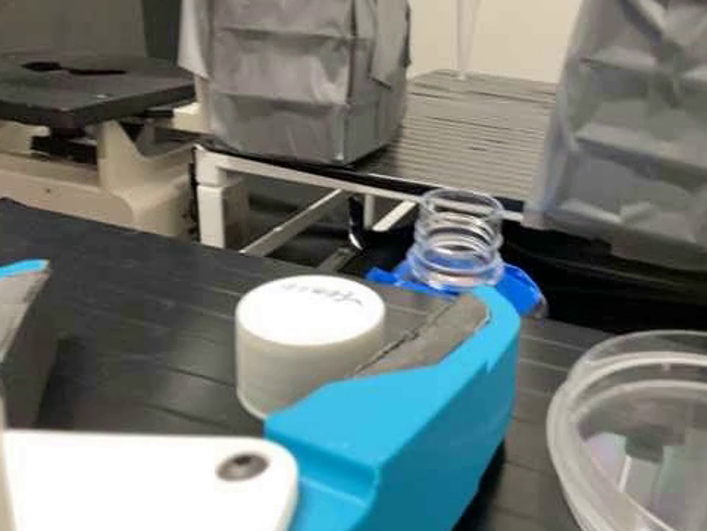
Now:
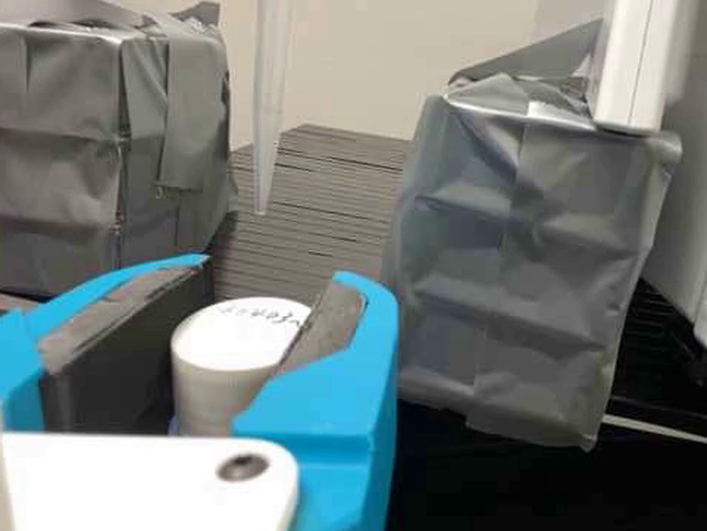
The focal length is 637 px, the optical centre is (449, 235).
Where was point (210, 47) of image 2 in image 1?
out of view
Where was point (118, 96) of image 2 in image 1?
[350, 3]
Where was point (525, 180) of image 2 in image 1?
[669, 39]
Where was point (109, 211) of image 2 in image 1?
[342, 92]
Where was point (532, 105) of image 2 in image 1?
out of view
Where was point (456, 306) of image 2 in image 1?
[608, 149]
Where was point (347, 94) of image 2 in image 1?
[477, 41]
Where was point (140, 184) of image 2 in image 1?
[359, 74]
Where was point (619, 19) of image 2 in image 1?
out of view
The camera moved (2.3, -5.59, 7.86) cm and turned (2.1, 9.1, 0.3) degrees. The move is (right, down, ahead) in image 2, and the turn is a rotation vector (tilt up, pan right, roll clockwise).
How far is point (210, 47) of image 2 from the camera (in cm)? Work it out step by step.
Same point in image 1: out of view, so can't triangulate
Estimated depth ~ 32.5 cm
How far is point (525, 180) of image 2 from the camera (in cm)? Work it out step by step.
Same point in image 1: (669, 39)
Lens distortion: small
Without the rotation = (669, 39) rotated by (-2.1, -9.1, -0.3) degrees = (558, 71)
Shift in y = 71 - 180 = -109 px
Pixels from centre = 71 - 235 = -164 px
Depth = (focal length * move down - pixels from centre * move ahead) / shift = (637 * (-5.59) - (-164) * 7.86) / (-109) = (-3560.83 - (-1289.04)) / (-109) = -2271.79 / (-109) = 20.8 cm
